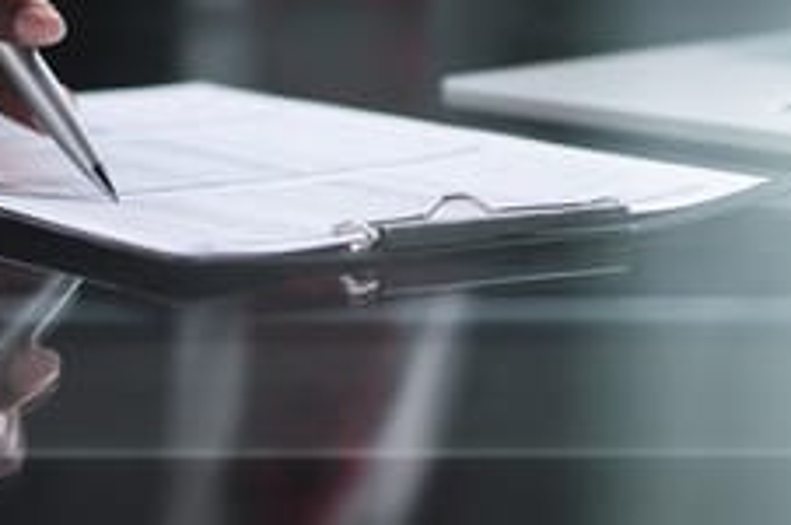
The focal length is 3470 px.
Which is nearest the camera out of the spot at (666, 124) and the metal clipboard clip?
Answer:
The metal clipboard clip is closer to the camera.
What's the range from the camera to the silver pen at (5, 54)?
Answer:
Its depth is about 39.6 in.
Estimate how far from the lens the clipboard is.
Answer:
Approximately 39.5 in.
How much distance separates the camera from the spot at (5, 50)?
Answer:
Somewhere near 39.6 in.
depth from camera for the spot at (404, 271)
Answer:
Estimated at 36.9 in.
